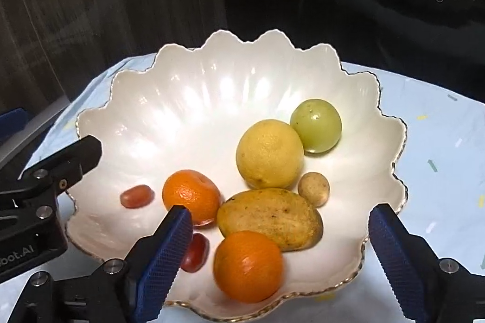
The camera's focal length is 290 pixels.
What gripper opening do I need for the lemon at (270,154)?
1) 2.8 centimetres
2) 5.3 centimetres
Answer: 2
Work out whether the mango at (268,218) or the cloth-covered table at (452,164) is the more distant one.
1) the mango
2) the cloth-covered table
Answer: 2
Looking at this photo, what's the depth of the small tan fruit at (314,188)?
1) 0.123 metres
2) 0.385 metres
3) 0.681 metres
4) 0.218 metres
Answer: 4
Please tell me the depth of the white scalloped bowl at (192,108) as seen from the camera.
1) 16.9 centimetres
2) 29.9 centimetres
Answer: 2
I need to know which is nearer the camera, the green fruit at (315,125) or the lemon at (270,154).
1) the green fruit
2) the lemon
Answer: 2
